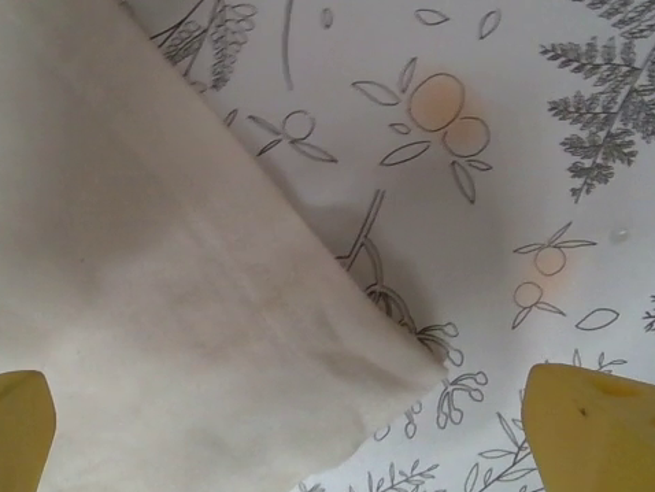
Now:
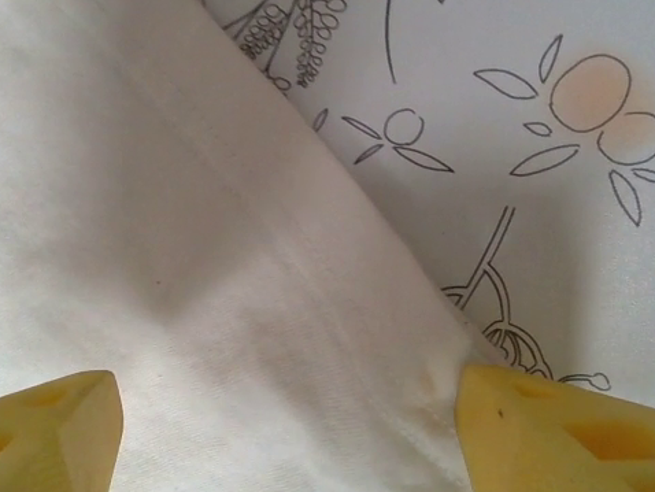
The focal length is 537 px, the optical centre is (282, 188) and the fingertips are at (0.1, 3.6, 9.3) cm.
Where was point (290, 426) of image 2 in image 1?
[205, 386]
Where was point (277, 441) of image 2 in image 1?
[191, 404]
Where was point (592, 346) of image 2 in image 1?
[444, 301]
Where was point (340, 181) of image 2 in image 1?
[248, 169]
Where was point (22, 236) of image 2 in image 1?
out of view
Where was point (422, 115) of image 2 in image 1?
[313, 116]
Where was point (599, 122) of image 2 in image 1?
[443, 124]
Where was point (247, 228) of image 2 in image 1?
[166, 209]
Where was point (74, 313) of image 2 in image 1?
out of view
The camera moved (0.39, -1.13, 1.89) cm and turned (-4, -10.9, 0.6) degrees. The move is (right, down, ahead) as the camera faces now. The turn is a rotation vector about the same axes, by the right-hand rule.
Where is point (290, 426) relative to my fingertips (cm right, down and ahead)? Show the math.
In image 1: (205, 386)
Lens distortion: small
With the camera's turn undone = (205, 386) rotated by (4, 10.9, -0.6) degrees = (310, 343)
Shift in y = 343 − 426 = -83 px
Pixels from centre = 343 − 188 = 155 px
Depth = (focal length × move down − pixels from centre × move ahead) ÷ shift = (537 × (-1.13) − 155 × 1.89) ÷ (-83) = (-606.81 − 292.95) ÷ (-83) = -899.76 ÷ (-83) = 10.8 cm
Right of the camera = (x − centre x) × depth ÷ focal length = (290 − 282) × 10.8 ÷ 537 = 0.2 cm
Down from the camera = (y − centre y) × depth ÷ focal length = (426 − 188) × 10.8 ÷ 537 = 4.8 cm
From the fingertips = (right, down, depth) − fingertips = (0.2, 4.8, 10.8) − (0.1, 3.6, 9.3) = (0.1, 1.2, 1.5) cm
Is that point where the fingertips would close? maybe
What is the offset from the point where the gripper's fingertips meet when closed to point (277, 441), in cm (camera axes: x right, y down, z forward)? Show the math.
In image 1: (191, 404)
Lens distortion: small
With the camera's turn undone = (191, 404) rotated by (4, 10.9, -0.6) degrees = (297, 359)
Shift in y = 359 − 441 = -82 px
Pixels from centre = 359 − 188 = 171 px
Depth = (focal length × move down − pixels from centre × move ahead) ÷ shift = (537 × (-1.13) − 171 × 1.89) ÷ (-82) = (-606.81 − 323.19) ÷ (-82) = -930 ÷ (-82) = 11.3 cm
Right of the camera = (x − centre x) × depth ÷ focal length = (277 − 282) × 11.3 ÷ 537 = -0.1 cm
Down from the camera = (y − centre y) × depth ÷ focal length = (441 − 188) × 11.3 ÷ 537 = 5.3 cm
From the fingertips = (right, down, depth) − fingertips = (-0.1, 5.3, 11.3) − (0.1, 3.6, 9.3) = (-0.2, 1.7, 2.0) cm
Is that point where the fingertips would close? no
